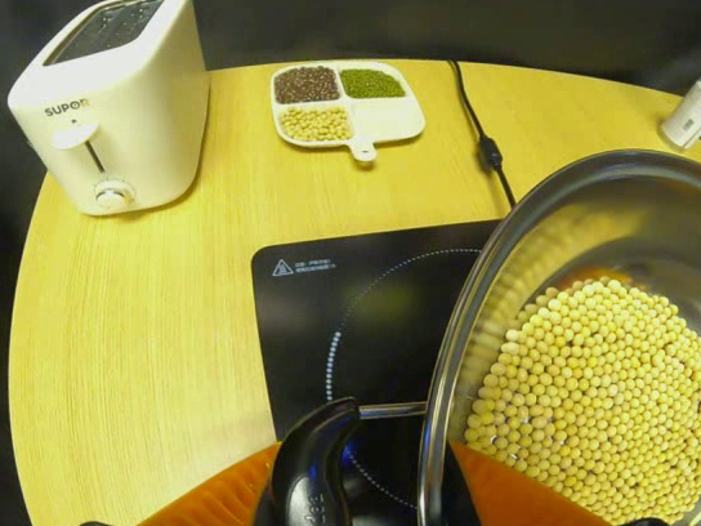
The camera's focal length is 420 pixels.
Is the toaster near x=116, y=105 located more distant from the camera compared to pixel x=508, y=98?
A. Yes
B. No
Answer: B. No
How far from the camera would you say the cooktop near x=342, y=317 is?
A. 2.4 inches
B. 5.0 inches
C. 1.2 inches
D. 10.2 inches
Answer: D. 10.2 inches
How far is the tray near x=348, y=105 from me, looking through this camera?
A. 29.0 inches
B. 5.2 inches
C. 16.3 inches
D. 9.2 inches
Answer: C. 16.3 inches
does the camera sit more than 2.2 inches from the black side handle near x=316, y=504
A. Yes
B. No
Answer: A. Yes
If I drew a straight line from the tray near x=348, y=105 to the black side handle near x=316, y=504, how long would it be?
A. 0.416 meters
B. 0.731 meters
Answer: A. 0.416 meters
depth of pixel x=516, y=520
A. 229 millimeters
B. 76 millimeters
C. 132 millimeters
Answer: B. 76 millimeters
